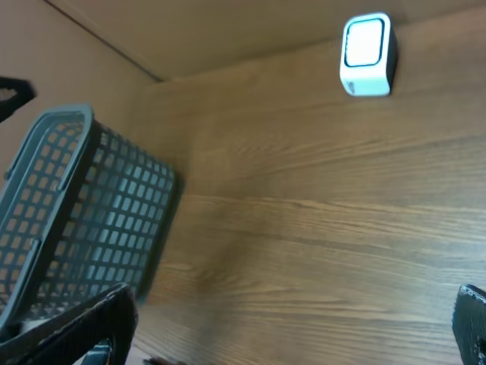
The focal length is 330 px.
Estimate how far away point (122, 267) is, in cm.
69.2
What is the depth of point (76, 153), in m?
0.583
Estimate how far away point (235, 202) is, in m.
0.727
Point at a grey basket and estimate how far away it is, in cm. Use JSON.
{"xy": [74, 227], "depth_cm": 59.6}
